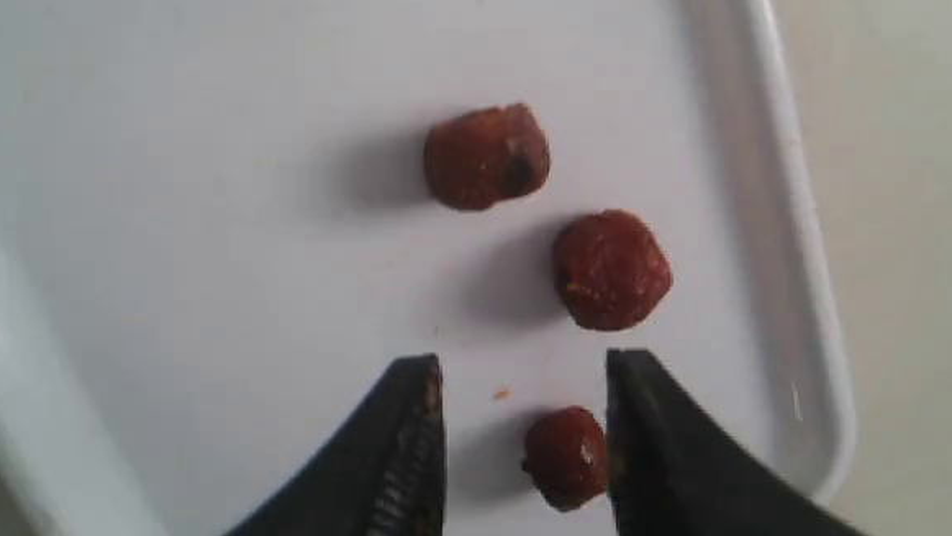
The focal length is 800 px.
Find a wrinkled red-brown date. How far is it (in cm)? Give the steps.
Pixel: (610, 263)
Opposite edges: (581, 218), (637, 322)
Size in the image = √((637 − 581)² + (322 − 218)²) = 118 px
Real size ≈ 2.7 cm
Depth = focal length × real size ÷ size in the image = 800 × 2.7 ÷ 118 = 18.3 cm
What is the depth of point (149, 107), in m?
0.166
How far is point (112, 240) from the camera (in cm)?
17.0
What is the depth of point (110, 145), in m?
0.166
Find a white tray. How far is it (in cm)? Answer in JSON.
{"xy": [236, 30], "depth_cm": 16.7}
